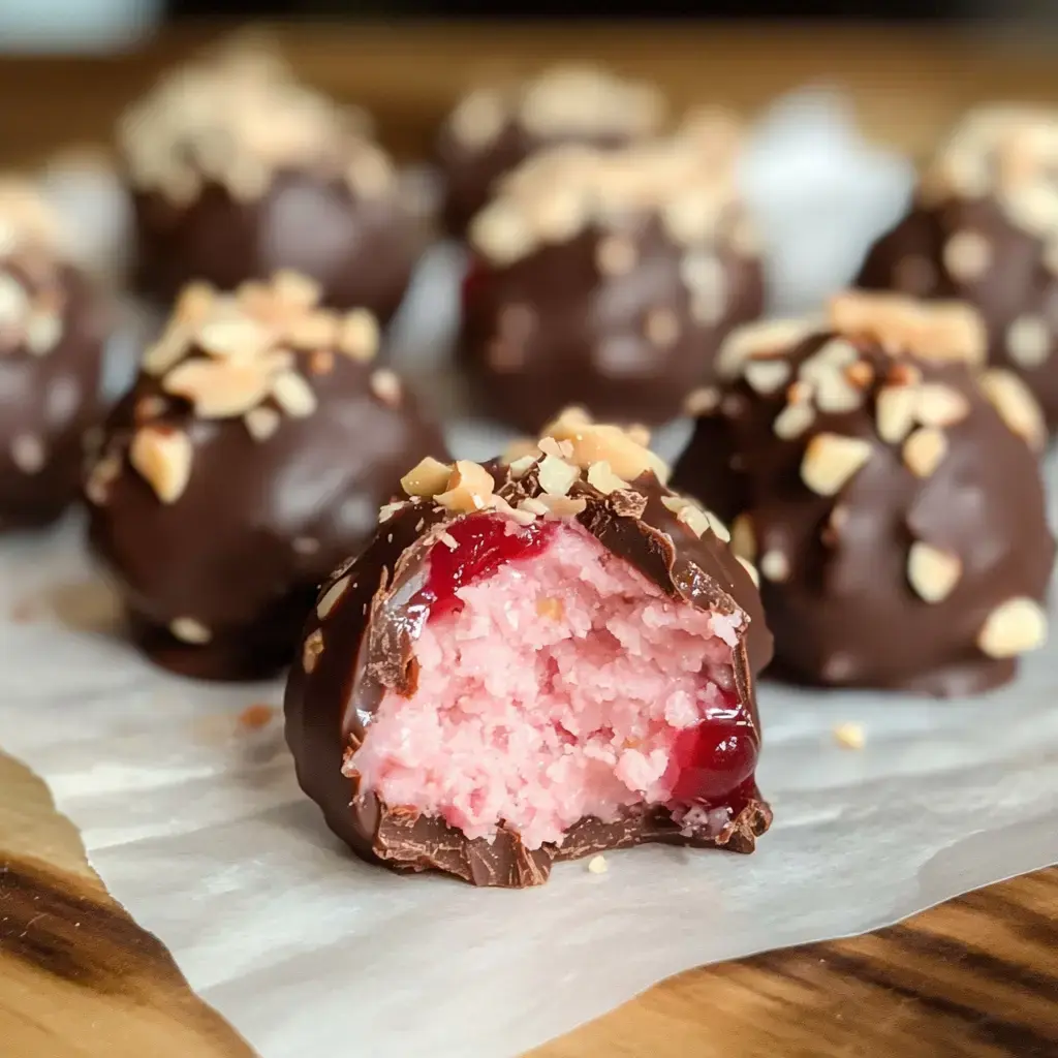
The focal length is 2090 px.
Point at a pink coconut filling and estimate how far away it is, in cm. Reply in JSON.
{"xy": [560, 697], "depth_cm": 15.7}
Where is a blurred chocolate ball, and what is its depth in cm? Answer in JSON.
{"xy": [248, 472], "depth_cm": 17.9}
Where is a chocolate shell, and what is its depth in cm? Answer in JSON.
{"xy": [387, 660], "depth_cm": 15.0}
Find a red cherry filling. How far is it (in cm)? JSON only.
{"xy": [478, 556], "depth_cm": 15.1}
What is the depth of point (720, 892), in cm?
15.5
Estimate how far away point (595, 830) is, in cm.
15.8
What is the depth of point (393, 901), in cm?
15.4
